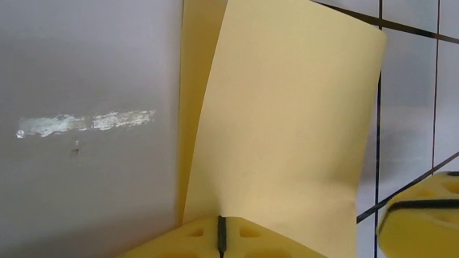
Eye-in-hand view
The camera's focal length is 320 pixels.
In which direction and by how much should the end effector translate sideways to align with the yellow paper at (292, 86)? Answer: 2.5 cm right.
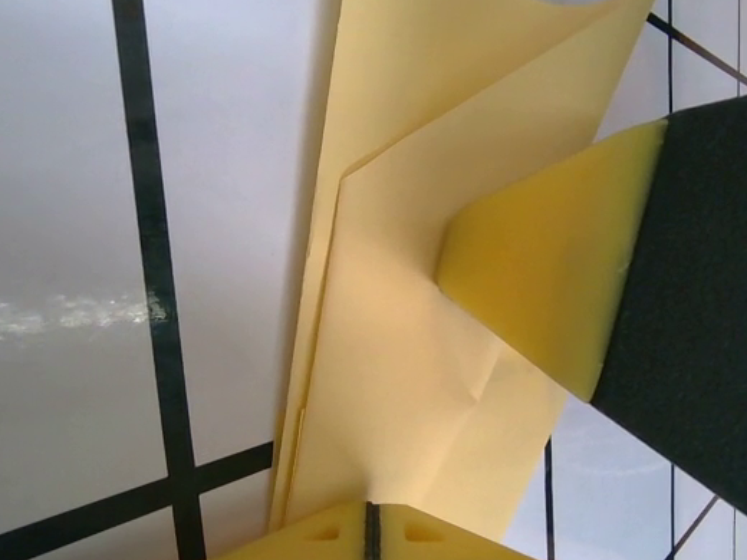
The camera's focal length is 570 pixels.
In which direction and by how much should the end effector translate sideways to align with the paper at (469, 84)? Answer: 1.9 cm right.
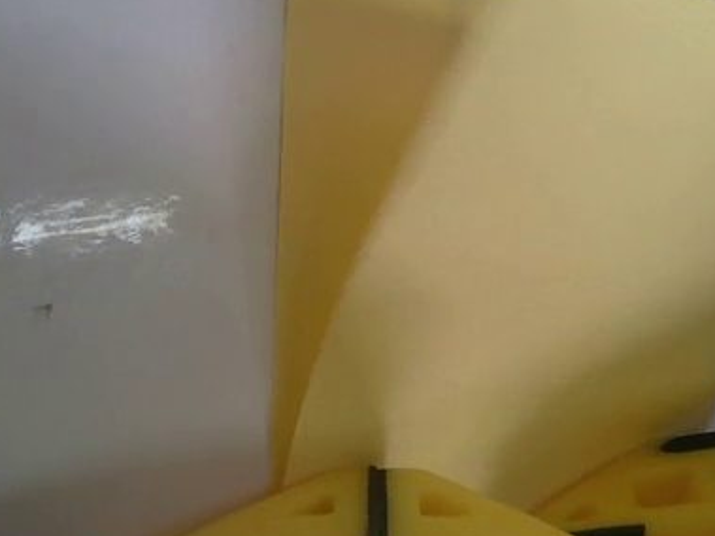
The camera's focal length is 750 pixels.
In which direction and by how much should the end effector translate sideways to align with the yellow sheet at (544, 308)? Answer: 2.6 cm right.
